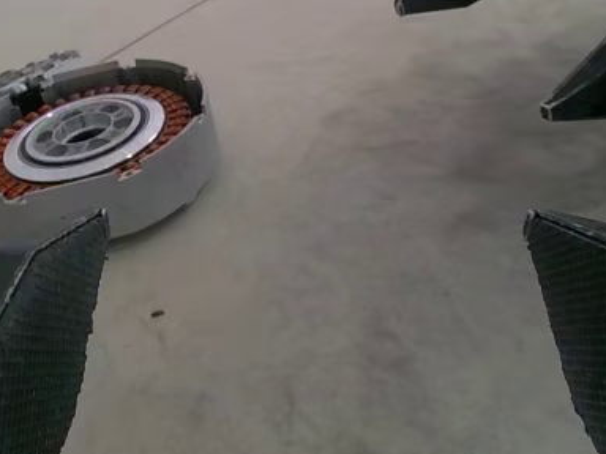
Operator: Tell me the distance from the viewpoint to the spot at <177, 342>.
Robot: 16.1 cm
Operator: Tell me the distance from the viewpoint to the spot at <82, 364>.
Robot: 9.2 cm
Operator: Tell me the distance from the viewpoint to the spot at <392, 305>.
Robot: 16.2 cm
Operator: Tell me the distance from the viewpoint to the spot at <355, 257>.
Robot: 17.7 cm
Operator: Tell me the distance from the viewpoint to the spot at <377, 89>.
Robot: 25.1 cm
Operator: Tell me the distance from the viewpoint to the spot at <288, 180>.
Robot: 21.1 cm
